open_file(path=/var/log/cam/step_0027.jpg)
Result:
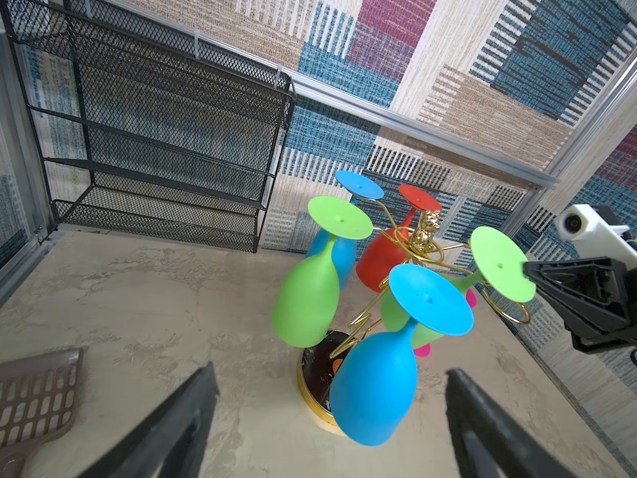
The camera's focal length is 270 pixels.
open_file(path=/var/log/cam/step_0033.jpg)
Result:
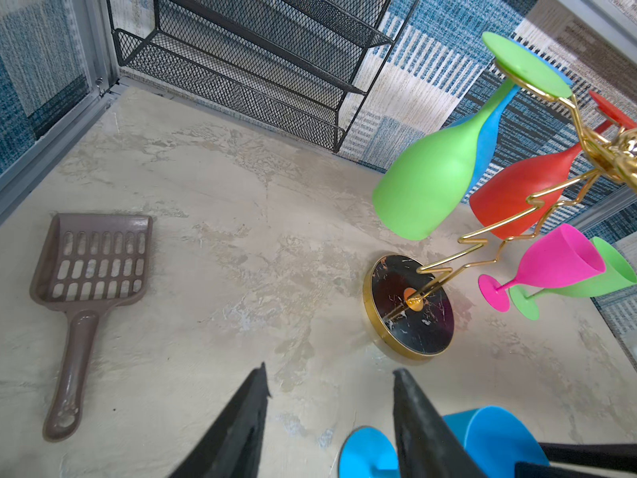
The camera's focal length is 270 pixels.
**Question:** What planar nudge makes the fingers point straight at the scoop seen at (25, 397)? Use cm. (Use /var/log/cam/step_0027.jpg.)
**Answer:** left by 36.1; down by 22.3

